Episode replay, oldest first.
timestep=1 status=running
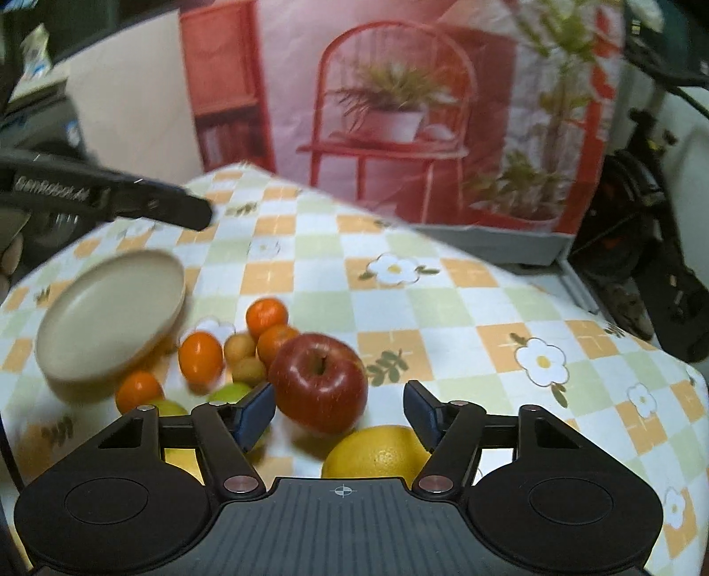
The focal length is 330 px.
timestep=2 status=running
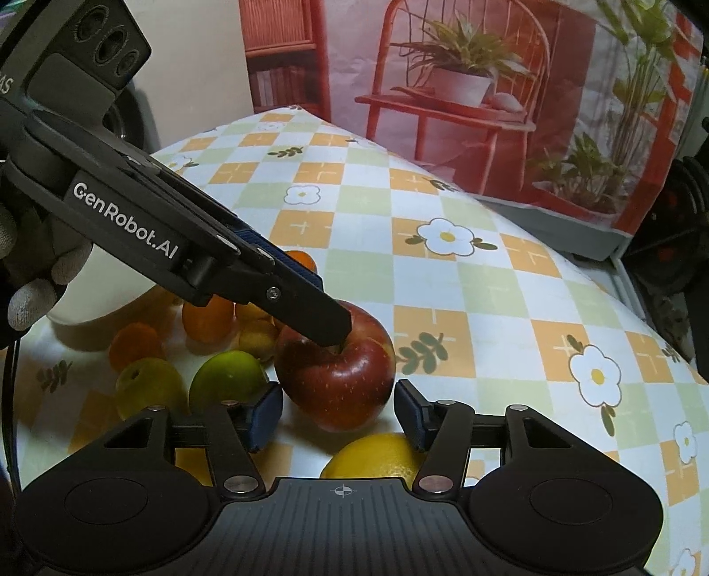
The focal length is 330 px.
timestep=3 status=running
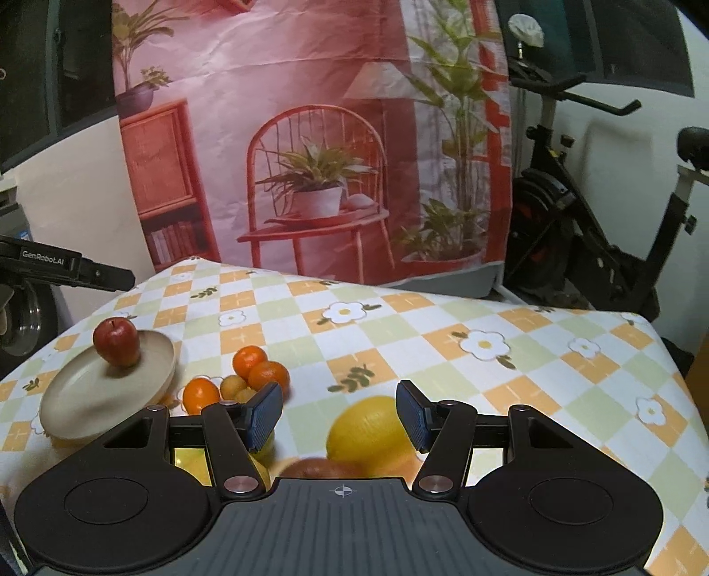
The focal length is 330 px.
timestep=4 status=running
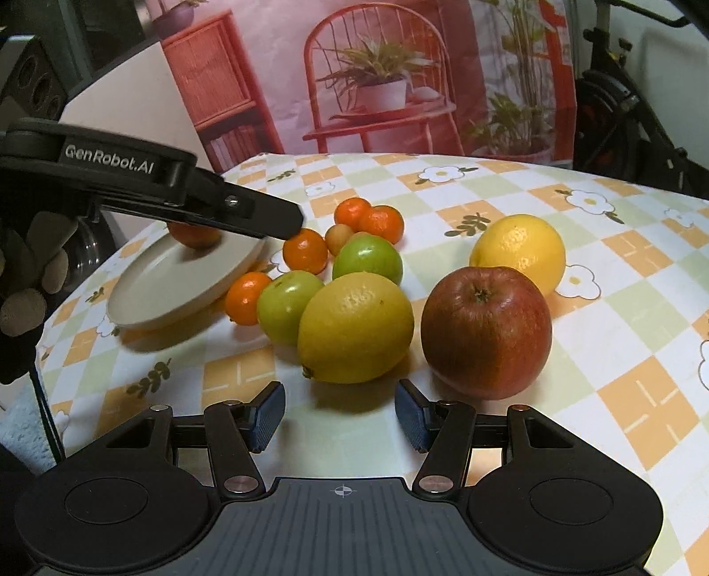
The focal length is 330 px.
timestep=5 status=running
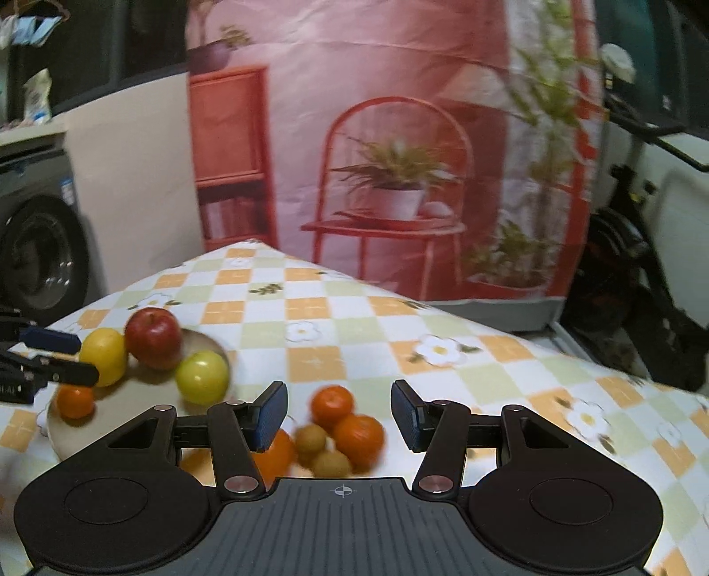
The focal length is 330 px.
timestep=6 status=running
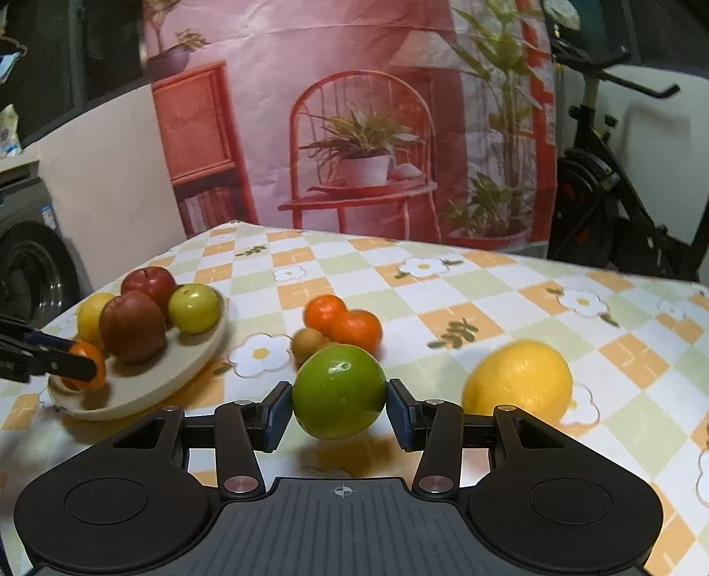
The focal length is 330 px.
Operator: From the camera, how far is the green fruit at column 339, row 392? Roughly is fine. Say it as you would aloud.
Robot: thirteen centimetres
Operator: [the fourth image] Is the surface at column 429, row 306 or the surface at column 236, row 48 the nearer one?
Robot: the surface at column 429, row 306
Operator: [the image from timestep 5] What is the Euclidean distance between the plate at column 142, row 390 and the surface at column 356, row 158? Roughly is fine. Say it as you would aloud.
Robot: seventy-two centimetres
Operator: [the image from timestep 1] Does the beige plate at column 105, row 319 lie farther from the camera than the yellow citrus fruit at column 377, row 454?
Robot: yes
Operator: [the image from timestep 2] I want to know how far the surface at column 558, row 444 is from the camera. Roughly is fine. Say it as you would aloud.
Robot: six centimetres
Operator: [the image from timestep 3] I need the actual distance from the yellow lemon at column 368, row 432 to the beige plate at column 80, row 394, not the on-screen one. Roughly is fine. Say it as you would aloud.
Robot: thirty-six centimetres
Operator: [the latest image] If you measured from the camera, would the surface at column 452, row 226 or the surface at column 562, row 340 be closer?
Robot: the surface at column 562, row 340
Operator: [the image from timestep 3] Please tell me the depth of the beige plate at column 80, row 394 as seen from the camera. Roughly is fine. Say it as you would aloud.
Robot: thirty-one centimetres
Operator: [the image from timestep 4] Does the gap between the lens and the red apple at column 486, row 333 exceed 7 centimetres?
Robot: yes
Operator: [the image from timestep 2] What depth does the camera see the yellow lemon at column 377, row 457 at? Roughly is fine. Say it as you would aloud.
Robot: thirteen centimetres
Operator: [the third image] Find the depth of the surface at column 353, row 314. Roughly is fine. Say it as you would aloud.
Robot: forty-two centimetres
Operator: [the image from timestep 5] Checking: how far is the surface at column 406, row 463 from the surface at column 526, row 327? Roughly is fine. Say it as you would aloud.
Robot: one hundred eleven centimetres
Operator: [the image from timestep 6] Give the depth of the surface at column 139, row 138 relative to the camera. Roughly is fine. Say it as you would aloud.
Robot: ninety-one centimetres
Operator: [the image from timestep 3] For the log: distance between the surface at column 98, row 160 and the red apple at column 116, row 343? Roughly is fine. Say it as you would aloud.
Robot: one hundred five centimetres
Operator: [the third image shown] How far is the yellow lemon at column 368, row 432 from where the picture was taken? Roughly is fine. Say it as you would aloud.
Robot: twenty centimetres
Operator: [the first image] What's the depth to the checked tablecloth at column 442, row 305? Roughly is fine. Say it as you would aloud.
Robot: thirty-one centimetres
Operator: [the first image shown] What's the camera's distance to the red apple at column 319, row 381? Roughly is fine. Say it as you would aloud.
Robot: nineteen centimetres
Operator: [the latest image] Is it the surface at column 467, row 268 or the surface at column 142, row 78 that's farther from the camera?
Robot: the surface at column 142, row 78
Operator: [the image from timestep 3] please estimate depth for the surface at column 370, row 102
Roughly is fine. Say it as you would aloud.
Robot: eighty-two centimetres
